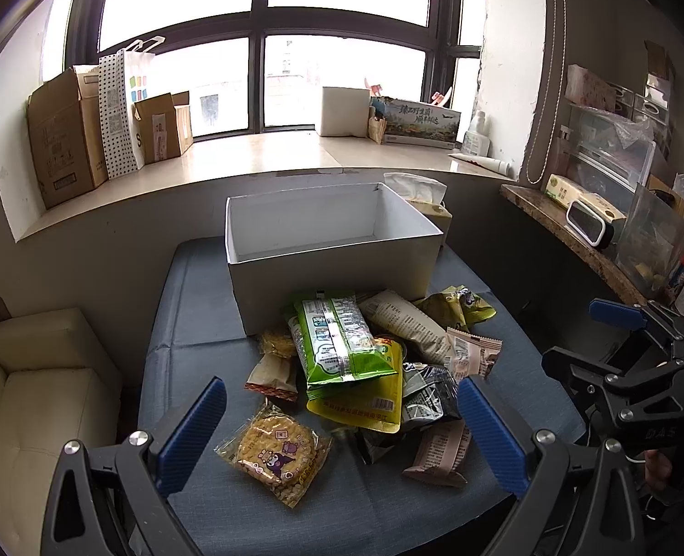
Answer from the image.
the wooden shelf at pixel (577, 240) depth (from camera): 47 centimeters.
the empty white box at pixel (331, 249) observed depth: 33 centimeters.
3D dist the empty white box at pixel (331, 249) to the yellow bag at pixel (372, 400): 17 centimeters.
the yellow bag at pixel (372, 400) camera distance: 25 centimeters.
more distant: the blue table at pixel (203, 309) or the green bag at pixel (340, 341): The blue table.
